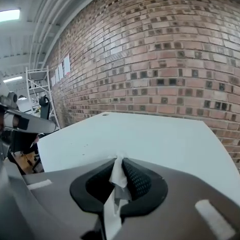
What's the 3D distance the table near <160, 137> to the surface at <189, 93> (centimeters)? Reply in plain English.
The 3D distance between the table near <160, 137> and the surface at <189, 93> comes to 36.7 cm.
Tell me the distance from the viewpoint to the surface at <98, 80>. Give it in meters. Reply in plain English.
The camera is separated from the surface at <98, 80> by 0.698 m.
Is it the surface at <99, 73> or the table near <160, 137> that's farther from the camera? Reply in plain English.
Of the two, the surface at <99, 73> and the table near <160, 137>, the farther is the surface at <99, 73>.
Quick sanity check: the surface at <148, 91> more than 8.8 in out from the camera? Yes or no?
yes
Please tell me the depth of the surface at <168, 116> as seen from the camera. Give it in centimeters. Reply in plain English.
Relative to the camera, the surface at <168, 116> sits at a depth of 48.1 cm.
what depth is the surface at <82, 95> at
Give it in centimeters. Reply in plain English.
The camera sees the surface at <82, 95> at a depth of 91.1 cm.
